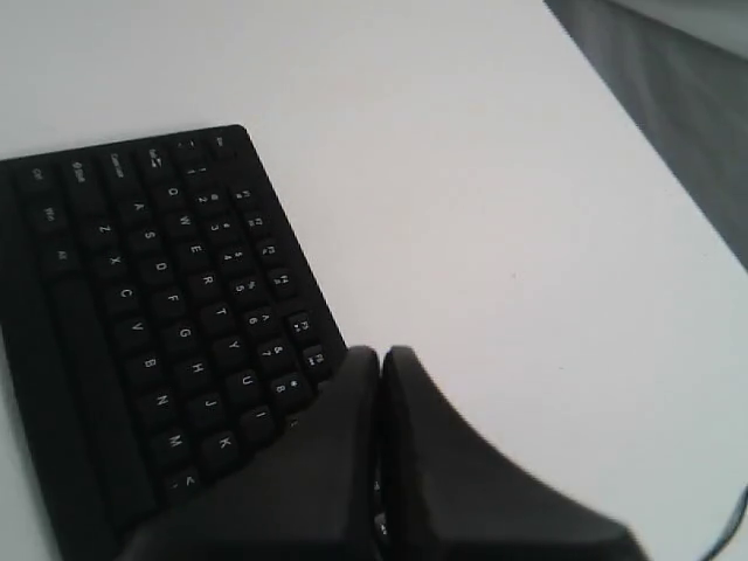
How far away is the keyboard located at 172,338 from the hand's fingertips? [inches]
7.2 in.
